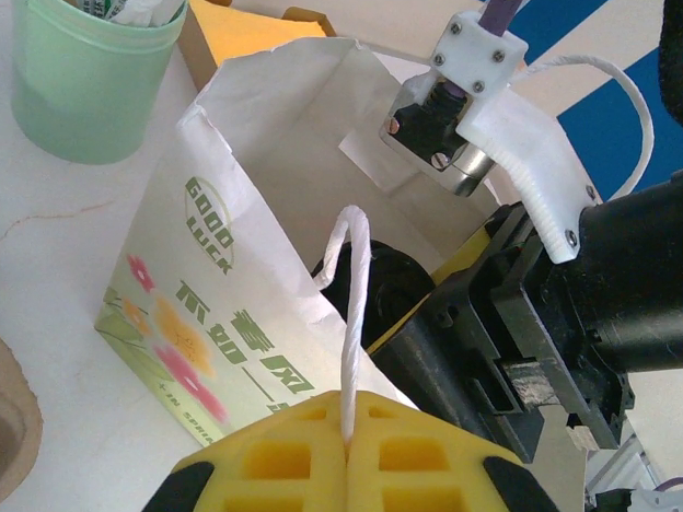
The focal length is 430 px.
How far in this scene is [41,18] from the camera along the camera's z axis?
26.4cm

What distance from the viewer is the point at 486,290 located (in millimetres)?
130

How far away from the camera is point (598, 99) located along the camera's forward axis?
27.39 inches

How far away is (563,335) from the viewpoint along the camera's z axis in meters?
0.12

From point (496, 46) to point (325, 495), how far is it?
114mm

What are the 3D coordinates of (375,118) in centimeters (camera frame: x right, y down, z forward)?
(1.9, -7.4, 23.1)

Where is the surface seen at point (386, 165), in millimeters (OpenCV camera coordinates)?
(26, -51, 243)

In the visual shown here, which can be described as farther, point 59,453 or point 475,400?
point 59,453

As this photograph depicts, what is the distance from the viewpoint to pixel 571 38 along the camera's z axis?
716mm

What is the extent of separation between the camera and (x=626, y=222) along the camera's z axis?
0.13 metres

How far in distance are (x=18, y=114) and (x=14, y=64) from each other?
53mm

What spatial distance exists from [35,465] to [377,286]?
0.26 meters

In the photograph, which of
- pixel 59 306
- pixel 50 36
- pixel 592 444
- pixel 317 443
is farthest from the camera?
pixel 59 306

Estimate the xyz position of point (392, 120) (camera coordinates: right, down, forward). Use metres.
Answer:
(0.017, -0.044, 0.141)

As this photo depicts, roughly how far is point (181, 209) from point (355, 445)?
11.6cm

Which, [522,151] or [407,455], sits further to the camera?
[522,151]

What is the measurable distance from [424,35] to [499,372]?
2.723ft

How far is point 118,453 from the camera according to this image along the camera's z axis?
12.08 inches

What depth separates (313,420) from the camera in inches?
3.07

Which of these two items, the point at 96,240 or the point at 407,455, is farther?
the point at 96,240

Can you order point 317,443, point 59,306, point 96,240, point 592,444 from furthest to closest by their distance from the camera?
point 96,240
point 59,306
point 592,444
point 317,443

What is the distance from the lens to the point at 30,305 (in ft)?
1.03

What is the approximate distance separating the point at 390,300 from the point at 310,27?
503 mm
